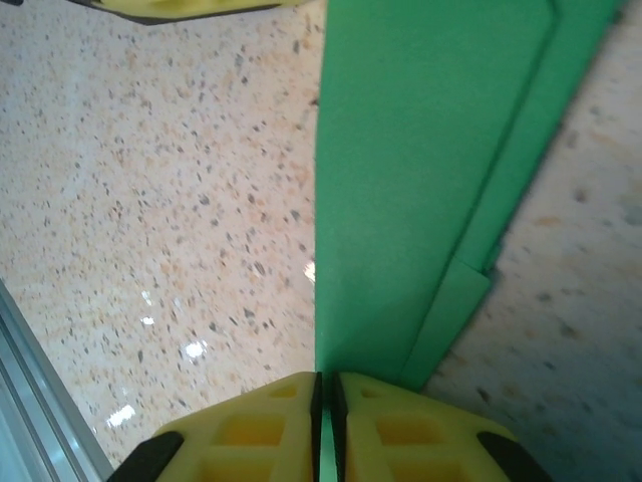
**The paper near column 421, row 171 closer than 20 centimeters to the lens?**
Yes

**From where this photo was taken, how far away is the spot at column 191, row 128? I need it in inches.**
4.9 inches

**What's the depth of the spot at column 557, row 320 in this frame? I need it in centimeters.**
6.8 centimeters

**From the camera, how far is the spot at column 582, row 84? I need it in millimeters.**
64 millimeters

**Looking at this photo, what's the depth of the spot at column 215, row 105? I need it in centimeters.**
11.7 centimeters

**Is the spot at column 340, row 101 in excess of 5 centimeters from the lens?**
Yes

